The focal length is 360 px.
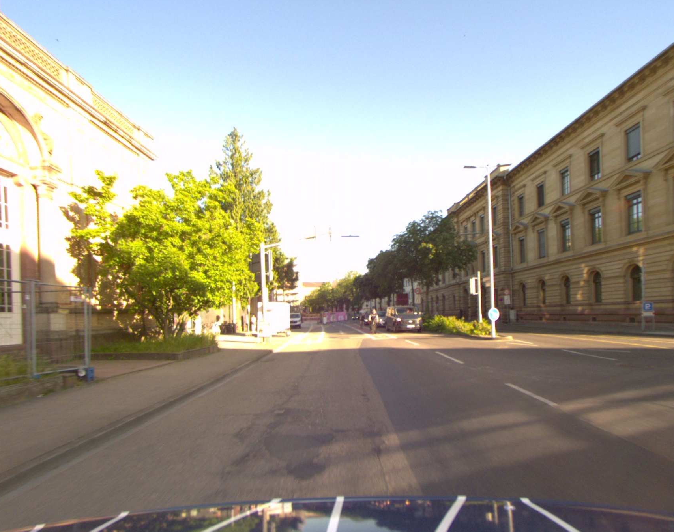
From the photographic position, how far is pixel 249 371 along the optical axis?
11.2 meters

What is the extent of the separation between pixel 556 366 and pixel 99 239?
14937mm

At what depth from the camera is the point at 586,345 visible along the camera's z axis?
1441 centimetres

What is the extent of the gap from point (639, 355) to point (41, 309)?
19208 millimetres

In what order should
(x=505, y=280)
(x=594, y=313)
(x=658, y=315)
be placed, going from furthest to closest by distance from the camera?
(x=505, y=280)
(x=594, y=313)
(x=658, y=315)

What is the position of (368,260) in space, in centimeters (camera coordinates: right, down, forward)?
(473, -58, 5461)

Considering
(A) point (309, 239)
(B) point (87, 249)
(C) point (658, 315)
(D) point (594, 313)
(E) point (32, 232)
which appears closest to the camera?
(E) point (32, 232)

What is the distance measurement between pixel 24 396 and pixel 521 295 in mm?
41170

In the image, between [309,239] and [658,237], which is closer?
[309,239]

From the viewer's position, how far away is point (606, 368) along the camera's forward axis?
8890mm

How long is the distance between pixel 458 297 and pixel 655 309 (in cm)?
3375

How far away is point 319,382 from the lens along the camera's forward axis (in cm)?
843

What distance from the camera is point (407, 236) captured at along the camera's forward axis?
31911 millimetres

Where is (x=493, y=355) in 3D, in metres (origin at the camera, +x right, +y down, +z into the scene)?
(5.34, 3.07, 11.90)

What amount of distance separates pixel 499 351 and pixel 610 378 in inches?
215

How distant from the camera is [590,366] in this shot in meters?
9.12

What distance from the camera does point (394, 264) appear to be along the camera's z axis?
3139 centimetres

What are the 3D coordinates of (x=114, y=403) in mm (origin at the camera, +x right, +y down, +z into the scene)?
(-4268, 2647, 6625)

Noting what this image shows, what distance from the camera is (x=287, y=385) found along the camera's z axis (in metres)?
8.48

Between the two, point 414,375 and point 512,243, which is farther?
point 512,243

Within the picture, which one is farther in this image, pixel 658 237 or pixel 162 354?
pixel 658 237

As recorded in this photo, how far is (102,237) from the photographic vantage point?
13.1m

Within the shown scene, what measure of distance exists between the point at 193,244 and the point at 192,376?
628 centimetres
